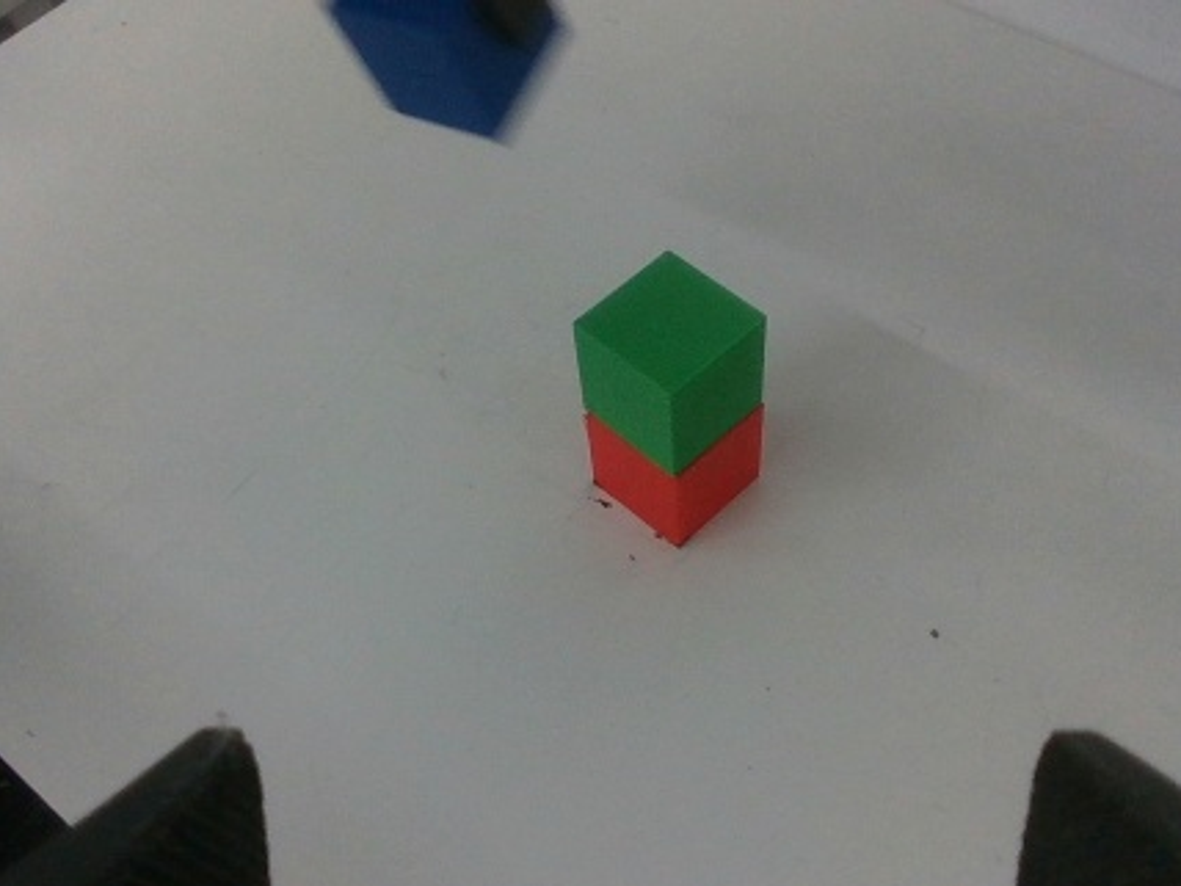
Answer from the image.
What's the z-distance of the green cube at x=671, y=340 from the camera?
434 millimetres
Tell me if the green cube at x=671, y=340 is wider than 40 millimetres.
Yes
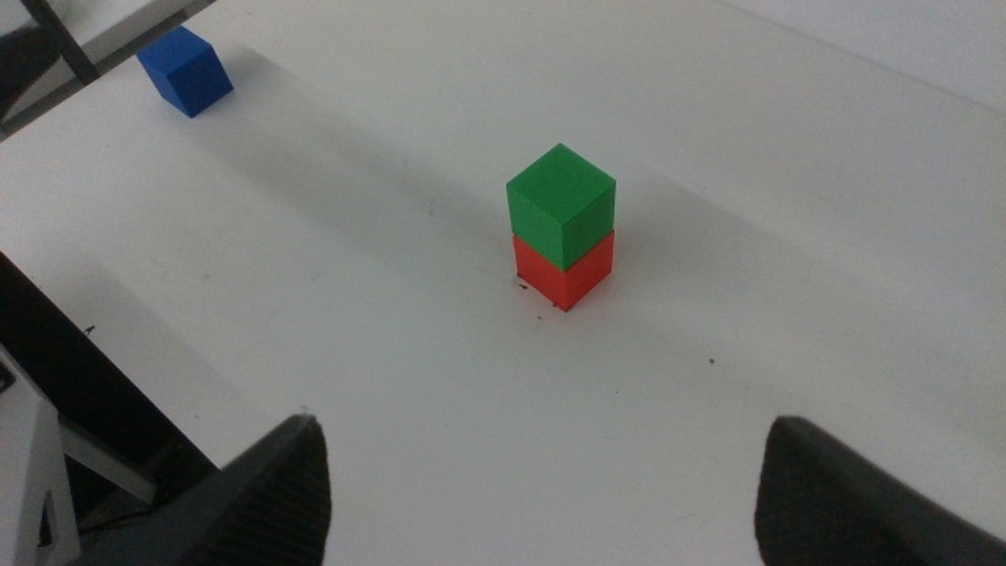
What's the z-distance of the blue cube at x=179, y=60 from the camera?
626 millimetres
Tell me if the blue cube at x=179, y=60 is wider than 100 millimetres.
No
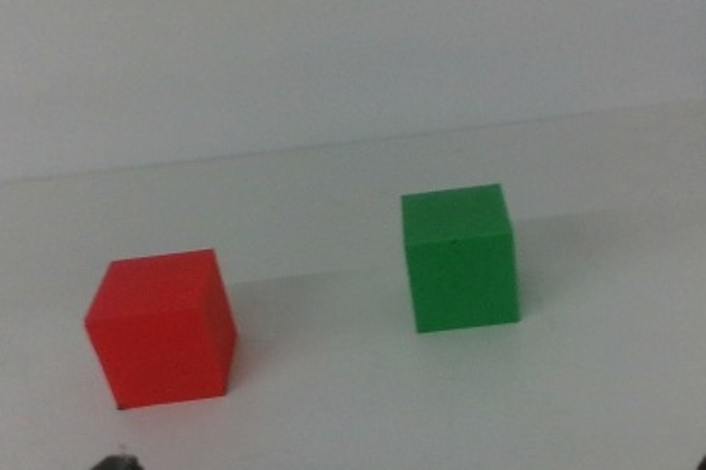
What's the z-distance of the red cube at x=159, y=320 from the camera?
371 millimetres
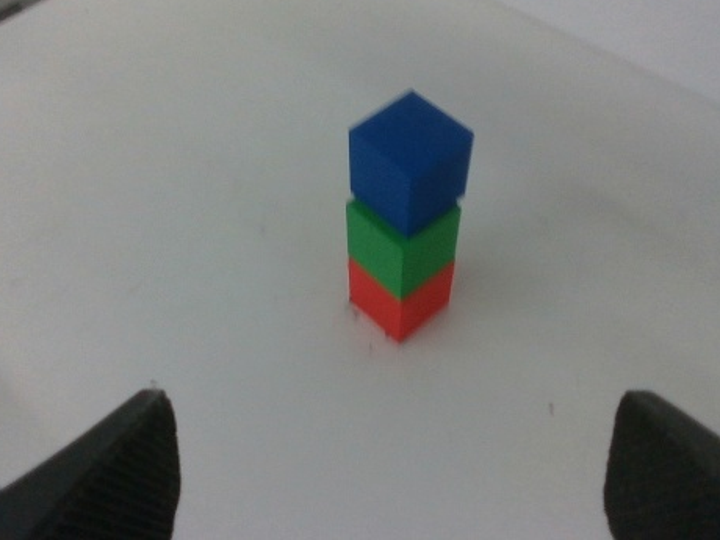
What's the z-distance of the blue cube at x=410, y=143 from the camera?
369 millimetres
